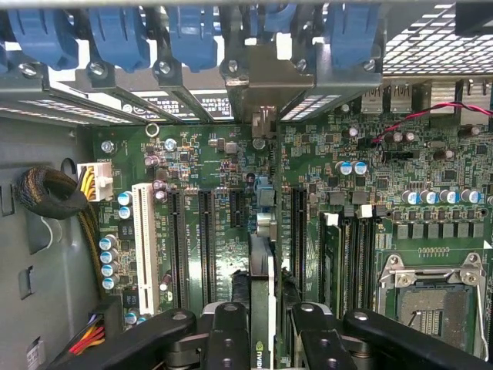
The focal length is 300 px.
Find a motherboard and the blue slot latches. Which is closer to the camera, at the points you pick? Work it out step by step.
Motherboard: at (346, 193), depth ≈ 20.3 cm
Blue slot latches: at (185, 35), depth ≈ 7.6 cm
Depths: 7.6 < 20.3
Closer to the camera: blue slot latches
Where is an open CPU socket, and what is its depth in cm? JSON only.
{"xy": [436, 297], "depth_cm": 21.1}
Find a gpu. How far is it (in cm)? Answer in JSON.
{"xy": [259, 308], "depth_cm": 12.7}
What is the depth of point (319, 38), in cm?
8.9
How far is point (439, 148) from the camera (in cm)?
20.1
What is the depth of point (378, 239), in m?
0.207
